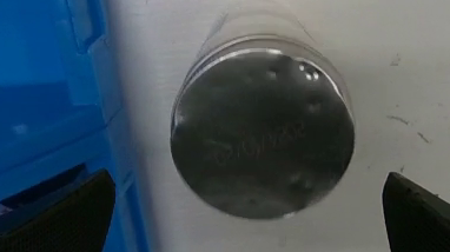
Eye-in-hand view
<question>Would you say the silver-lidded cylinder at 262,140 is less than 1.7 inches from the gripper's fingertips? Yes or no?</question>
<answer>Yes.</answer>
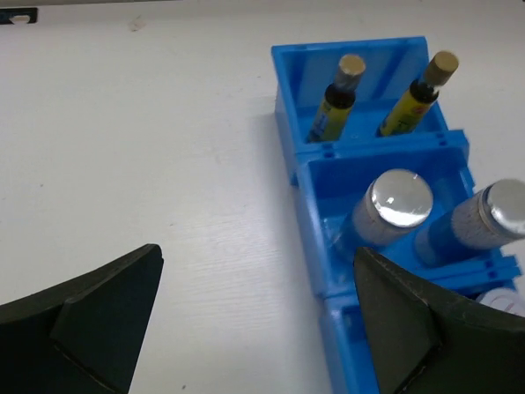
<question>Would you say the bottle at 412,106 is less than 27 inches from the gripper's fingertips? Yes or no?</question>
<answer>Yes.</answer>
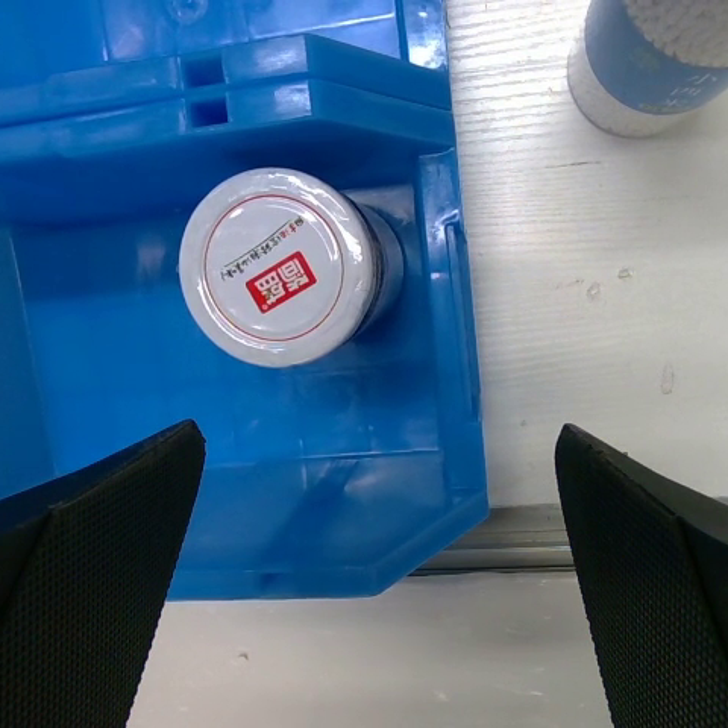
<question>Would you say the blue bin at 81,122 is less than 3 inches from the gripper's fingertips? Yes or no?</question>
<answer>No.</answer>
